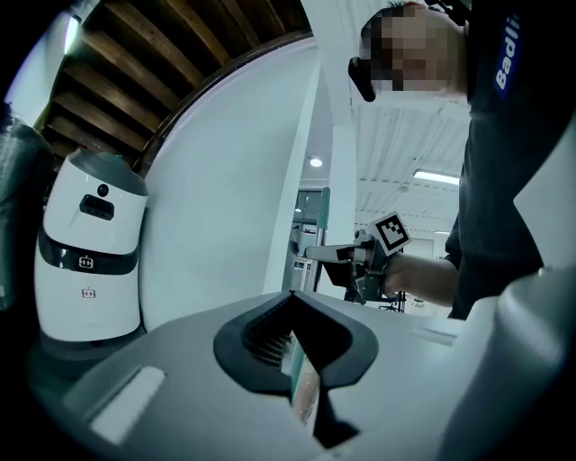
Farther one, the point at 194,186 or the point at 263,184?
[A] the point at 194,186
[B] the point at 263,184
A
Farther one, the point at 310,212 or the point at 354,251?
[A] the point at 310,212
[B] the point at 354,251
A
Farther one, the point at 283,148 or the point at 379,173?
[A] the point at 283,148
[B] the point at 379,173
B
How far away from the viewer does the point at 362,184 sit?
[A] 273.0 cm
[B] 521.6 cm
A
